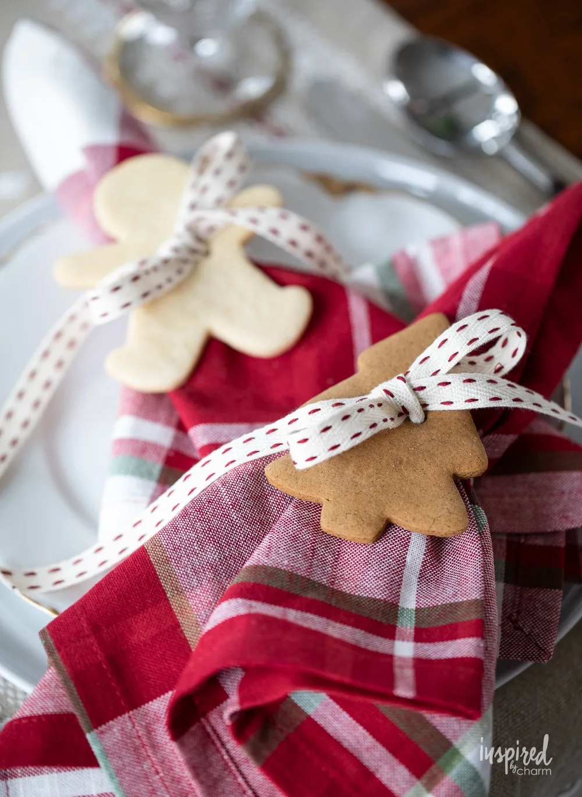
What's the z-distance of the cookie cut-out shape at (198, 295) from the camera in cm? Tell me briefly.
Its depth is about 36.0 cm.
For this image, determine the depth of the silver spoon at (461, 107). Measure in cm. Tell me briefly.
The camera is 47.4 cm from the silver spoon at (461, 107).
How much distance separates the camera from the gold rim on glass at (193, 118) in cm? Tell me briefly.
That's 46.7 cm.
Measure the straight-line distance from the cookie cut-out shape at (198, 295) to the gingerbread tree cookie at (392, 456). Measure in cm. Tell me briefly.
It comes to 9.5 cm.
